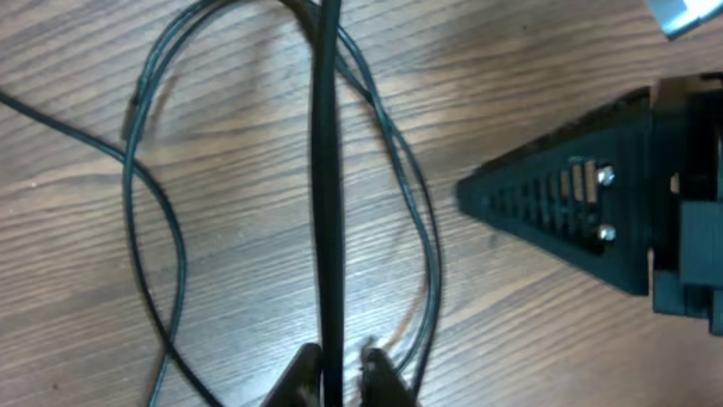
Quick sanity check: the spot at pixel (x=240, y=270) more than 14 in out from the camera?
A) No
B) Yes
A
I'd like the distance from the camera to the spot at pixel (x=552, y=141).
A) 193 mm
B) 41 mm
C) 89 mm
A
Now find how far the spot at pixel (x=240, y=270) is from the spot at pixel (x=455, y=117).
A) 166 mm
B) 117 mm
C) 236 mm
A
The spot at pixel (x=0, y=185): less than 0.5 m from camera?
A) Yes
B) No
A
